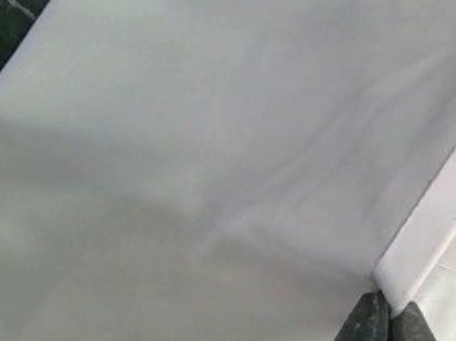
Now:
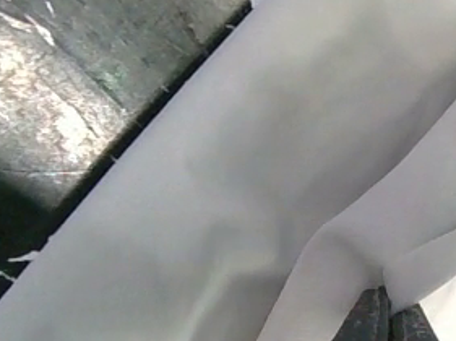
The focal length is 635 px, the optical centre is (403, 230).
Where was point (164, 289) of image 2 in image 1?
[110, 256]
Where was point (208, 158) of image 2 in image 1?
[113, 146]
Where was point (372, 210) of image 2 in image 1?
[280, 153]
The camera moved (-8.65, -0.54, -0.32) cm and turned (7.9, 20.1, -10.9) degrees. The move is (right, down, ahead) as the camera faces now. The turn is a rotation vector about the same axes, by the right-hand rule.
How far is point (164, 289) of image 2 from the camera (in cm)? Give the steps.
In image 1: (110, 256)
Lens distortion: small
Corrected for the turn = (110, 256) rotated by (-7.9, -20.1, 10.9) degrees = (-243, 267)
Shift in x = -243 - 164 = -407 px
Pixels from centre = -243 - 403 = -646 px
Depth = (focal length * move right - pixels from centre * move ahead) / shift = (635 * (-8.65) - (-646) * (-0.32)) / (-407) = (-5492.75 - 206.72) / (-407) = -5699.47 / (-407) = 14.0 cm
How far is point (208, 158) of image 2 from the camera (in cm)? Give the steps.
In image 1: (113, 146)
Lens distortion: small
Corrected for the turn = (113, 146) rotated by (-7.9, -20.1, 10.9) degrees = (-193, 133)
Shift in x = -193 - 208 = -401 px
Pixels from centre = -193 - 403 = -596 px
Depth = (focal length * move right - pixels from centre * move ahead) / shift = (635 * (-8.65) - (-596) * (-0.32)) / (-401) = (-5492.75 - 190.72) / (-401) = -5683.47 / (-401) = 14.2 cm
